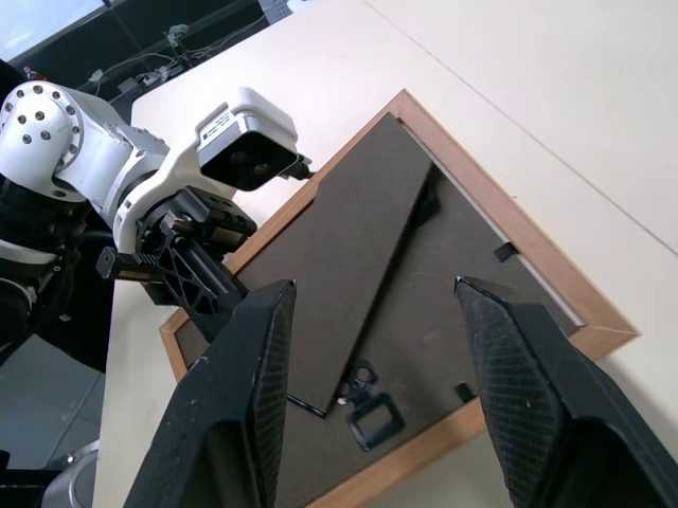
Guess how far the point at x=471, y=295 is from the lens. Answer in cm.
9.5
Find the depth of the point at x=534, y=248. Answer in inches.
5.2
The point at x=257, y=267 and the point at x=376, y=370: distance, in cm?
7.5
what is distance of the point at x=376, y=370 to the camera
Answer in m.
0.155
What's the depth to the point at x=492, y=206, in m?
0.145
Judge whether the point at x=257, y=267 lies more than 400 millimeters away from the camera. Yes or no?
No.
